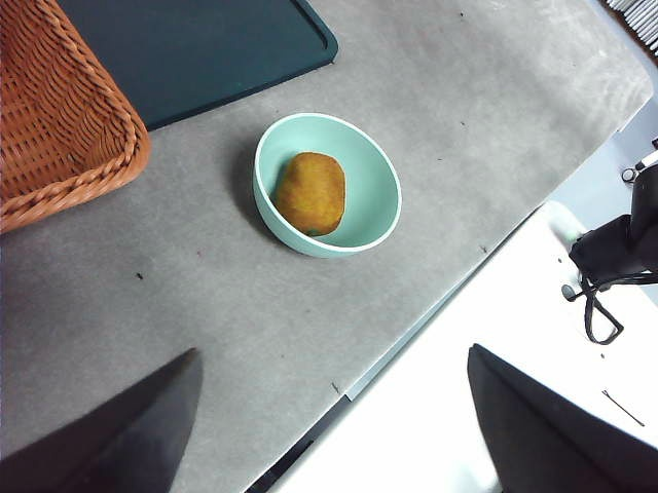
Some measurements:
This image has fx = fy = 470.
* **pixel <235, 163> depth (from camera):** 38.6 cm
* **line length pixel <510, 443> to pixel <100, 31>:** 42.0 cm
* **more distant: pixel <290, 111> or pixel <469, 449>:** pixel <290, 111>
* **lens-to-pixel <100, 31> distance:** 37.8 cm
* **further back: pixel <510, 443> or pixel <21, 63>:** pixel <21, 63>
